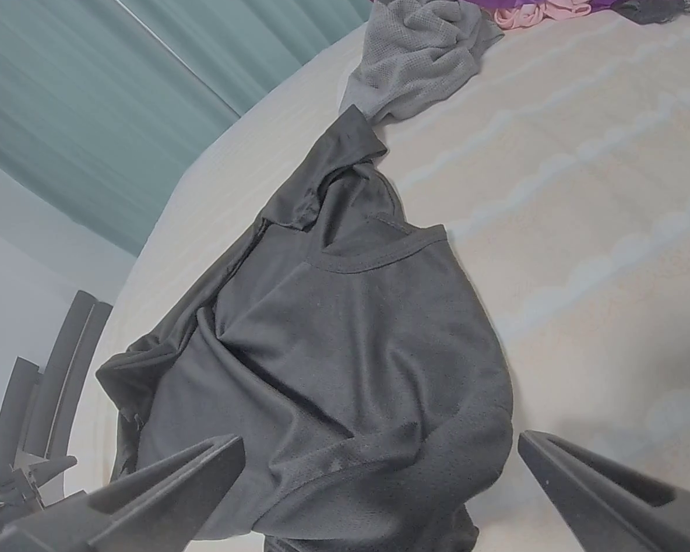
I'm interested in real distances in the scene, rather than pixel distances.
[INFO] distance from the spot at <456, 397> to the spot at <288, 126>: 61 centimetres
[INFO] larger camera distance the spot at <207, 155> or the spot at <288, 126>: the spot at <207, 155>
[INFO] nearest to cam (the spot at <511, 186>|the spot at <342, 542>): the spot at <342, 542>
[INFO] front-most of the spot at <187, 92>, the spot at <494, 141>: the spot at <494, 141>
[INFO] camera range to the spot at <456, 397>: 14 centimetres
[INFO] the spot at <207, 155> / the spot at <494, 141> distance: 131 centimetres
